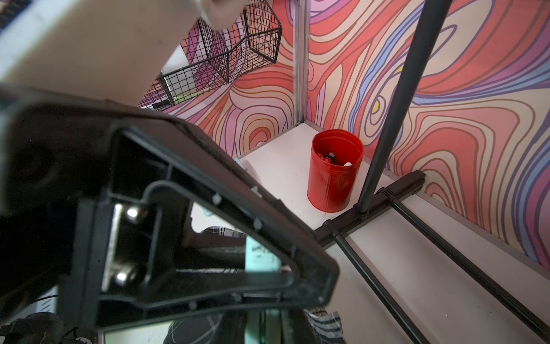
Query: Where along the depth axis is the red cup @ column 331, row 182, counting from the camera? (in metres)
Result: Maybe 0.403 metres.
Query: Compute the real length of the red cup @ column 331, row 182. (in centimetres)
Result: 18.4 centimetres or so.
